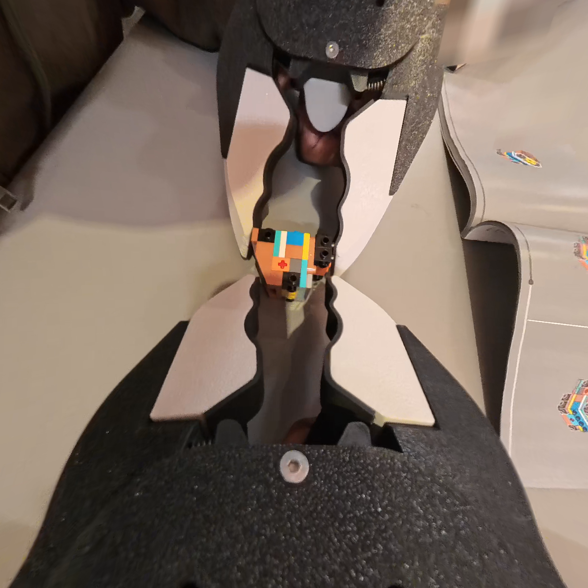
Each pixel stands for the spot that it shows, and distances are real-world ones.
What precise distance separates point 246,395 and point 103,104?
251 mm

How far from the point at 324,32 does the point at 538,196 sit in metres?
0.20

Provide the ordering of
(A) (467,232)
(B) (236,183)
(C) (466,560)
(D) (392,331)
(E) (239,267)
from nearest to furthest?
1. (C) (466,560)
2. (D) (392,331)
3. (B) (236,183)
4. (E) (239,267)
5. (A) (467,232)

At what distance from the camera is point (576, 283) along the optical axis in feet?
0.49

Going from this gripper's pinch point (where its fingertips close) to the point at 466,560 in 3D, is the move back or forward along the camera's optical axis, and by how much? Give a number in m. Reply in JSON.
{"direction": "back", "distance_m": 0.105}

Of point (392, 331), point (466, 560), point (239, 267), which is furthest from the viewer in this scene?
point (239, 267)

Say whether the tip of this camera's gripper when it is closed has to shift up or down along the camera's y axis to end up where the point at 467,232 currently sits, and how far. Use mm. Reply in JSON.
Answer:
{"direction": "up", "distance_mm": 39}

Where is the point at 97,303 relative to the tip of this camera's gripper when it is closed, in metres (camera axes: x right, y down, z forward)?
(-0.118, 0.014, 0.004)

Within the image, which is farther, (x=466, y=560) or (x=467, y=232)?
(x=467, y=232)

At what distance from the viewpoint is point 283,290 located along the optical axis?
137 mm

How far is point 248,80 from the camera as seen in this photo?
118 mm

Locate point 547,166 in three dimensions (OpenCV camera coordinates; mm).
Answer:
(219, -110, 213)

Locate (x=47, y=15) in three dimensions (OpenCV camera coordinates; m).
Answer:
(-0.149, -0.168, 0.149)

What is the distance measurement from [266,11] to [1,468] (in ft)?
0.80

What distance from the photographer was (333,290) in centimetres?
11.5

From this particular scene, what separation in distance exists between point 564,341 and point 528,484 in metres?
0.09

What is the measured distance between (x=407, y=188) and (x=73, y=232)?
0.24 meters

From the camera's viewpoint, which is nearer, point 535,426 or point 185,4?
point 535,426

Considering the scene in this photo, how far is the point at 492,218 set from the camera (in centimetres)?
18.6

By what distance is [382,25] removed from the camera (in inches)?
4.02

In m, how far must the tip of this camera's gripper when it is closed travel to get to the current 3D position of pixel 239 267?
0.04

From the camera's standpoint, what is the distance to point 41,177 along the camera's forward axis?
167 millimetres

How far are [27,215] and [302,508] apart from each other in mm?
225

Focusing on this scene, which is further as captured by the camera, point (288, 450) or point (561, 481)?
point (561, 481)

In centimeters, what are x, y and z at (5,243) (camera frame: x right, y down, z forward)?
(-17.7, -3.1, 15.2)

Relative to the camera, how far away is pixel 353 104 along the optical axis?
5.35 inches

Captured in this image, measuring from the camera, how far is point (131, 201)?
6.70 inches
